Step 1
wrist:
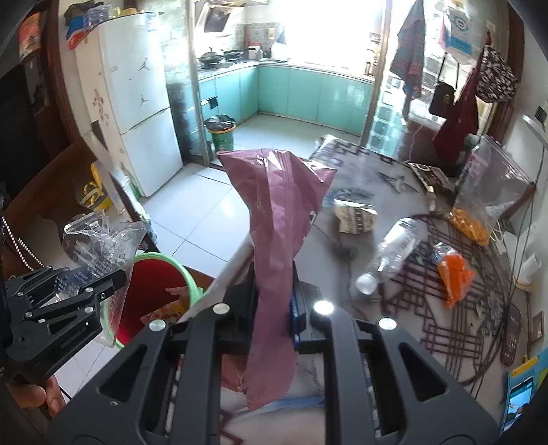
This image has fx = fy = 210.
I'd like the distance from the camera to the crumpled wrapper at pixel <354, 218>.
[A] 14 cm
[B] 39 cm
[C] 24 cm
[B]
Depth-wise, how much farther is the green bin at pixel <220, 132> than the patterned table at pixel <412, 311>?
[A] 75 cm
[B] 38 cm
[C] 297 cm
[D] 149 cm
[D]
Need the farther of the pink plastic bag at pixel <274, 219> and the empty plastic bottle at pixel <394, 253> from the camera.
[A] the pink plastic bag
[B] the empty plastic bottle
[B]
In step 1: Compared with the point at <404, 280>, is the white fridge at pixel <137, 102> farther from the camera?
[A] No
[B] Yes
[B]
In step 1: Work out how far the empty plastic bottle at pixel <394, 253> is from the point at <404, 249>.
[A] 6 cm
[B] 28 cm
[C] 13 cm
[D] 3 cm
[D]
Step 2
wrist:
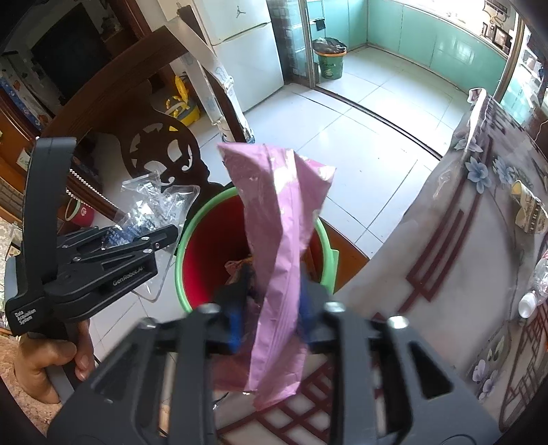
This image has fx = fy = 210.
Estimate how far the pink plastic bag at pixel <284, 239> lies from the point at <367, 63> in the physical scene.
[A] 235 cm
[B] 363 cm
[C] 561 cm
[A]
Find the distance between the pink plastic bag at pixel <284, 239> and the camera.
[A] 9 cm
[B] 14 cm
[A]
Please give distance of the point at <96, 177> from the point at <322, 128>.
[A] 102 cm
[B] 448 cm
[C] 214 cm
[C]
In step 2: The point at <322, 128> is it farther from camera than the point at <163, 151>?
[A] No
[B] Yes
[B]
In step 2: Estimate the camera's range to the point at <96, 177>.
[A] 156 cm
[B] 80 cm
[A]
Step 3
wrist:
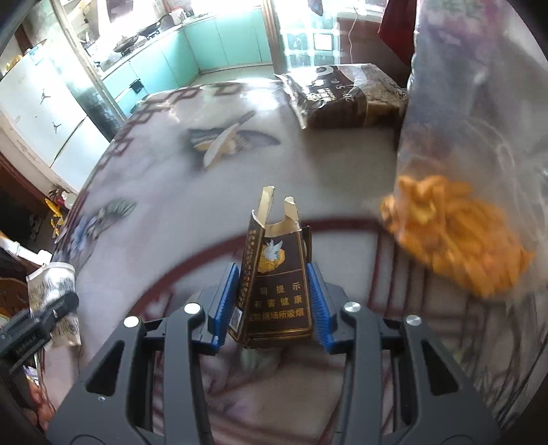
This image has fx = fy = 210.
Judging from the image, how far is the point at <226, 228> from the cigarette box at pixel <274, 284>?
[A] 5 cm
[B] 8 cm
[B]
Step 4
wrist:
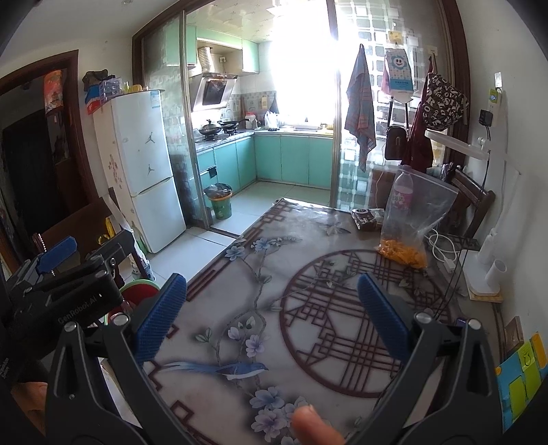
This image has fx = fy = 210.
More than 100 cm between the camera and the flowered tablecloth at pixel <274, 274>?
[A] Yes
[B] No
[B]
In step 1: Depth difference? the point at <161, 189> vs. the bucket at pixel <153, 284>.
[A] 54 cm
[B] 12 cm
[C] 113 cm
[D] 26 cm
[C]
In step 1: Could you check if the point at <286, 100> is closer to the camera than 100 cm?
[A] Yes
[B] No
[B]
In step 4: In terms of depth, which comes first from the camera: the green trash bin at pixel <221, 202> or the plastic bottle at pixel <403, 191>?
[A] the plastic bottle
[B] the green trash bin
[A]
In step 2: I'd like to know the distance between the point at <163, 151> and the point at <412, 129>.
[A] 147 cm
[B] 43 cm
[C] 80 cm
[A]
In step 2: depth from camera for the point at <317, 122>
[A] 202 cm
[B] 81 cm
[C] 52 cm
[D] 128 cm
[D]
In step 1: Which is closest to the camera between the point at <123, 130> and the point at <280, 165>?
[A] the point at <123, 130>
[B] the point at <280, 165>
[B]
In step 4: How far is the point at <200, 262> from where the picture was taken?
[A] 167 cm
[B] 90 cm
[A]
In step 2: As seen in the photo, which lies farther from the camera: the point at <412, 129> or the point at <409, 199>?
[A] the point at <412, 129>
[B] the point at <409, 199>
[A]
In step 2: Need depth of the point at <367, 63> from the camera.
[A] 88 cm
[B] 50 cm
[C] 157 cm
[C]
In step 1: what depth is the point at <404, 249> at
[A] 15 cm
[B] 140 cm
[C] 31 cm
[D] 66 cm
[C]
